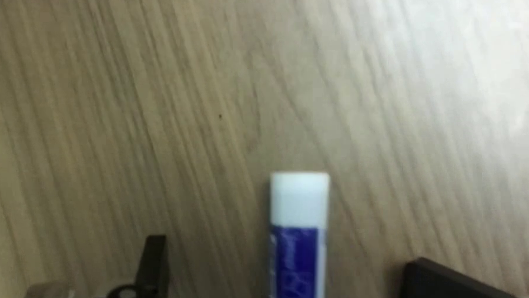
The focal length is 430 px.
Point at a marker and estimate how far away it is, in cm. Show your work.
Location: (297, 264)
Endpoints: (269, 258), (325, 259)
Apparent size = √((325 − 269)² + (259 − 258)²) = 56 px
Actual size ≈ 1.9 cm
Distance from the camera = focal length × actual size ÷ apparent size = 430 × 1.9 ÷ 56 = 14.6 cm
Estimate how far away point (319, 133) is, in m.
0.15
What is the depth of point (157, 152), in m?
0.17
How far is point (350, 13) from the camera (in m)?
0.15
